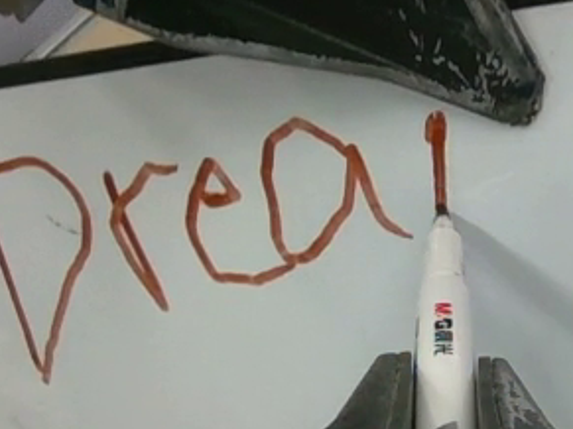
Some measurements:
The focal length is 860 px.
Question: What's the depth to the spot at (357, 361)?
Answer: It's about 20.3 centimeters away.

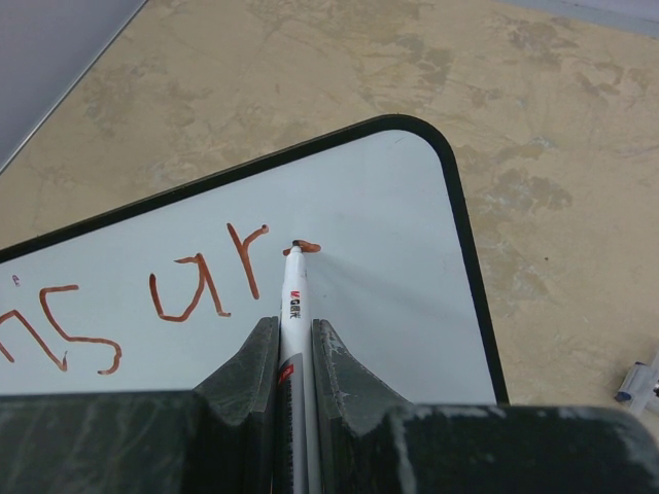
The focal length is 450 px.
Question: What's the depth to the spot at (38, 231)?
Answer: It's about 51.0 centimeters away.

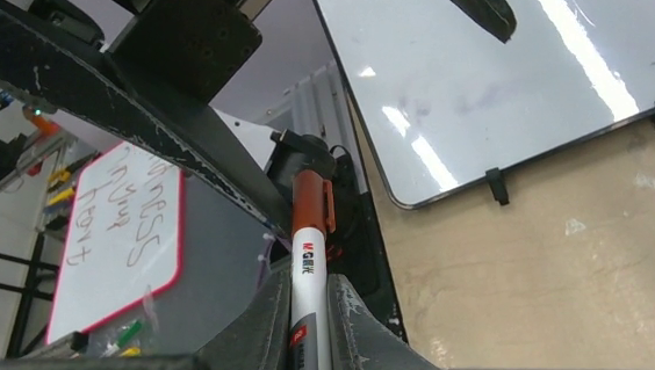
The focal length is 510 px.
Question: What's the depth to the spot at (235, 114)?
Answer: It's about 82.1 centimeters away.

